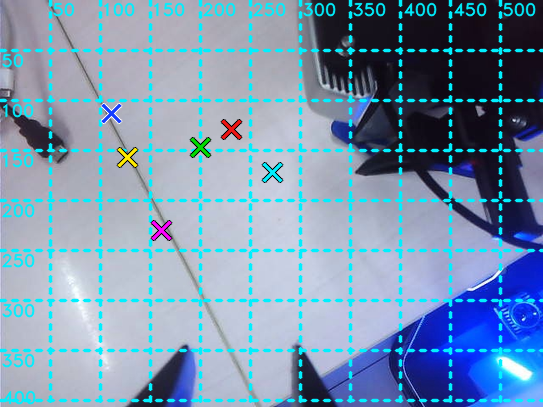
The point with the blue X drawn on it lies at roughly 31.8 centimeters from the camera.
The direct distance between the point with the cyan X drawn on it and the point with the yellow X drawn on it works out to 12.0 centimeters.
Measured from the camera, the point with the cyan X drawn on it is 28.3 centimeters away.
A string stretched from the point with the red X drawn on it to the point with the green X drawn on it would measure 2.8 centimeters.
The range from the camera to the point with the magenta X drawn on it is 29.2 centimeters.
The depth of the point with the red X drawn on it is 29.6 centimeters.
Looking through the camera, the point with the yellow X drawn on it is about 30.8 centimeters away.
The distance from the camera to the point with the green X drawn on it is 29.8 centimeters.
